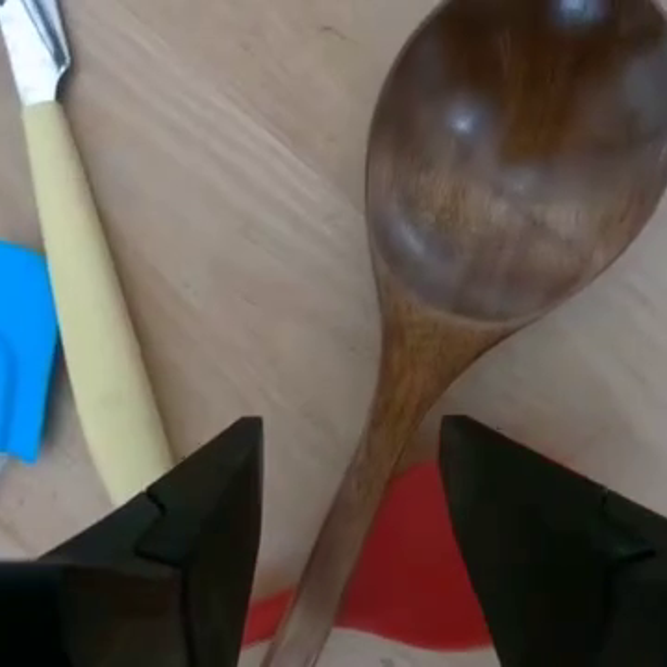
Operator: How far in front of the tool tip does the wooden spoon at (493, 241) sit along the tool axis, ignoring sideways offset, in inches? Answer in JSON.
Robot: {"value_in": 1.0}
Operator: Should the jaws be shifted right to match up with the wooden spoon at (493, 241)? Answer in JSON.
Robot: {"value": true}
Operator: vertical distance from gripper axis to the wooden spoon at (493, 241) (end-effector frame), in inches? Answer in JSON. Count up as positive.
Robot: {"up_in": 1.2}
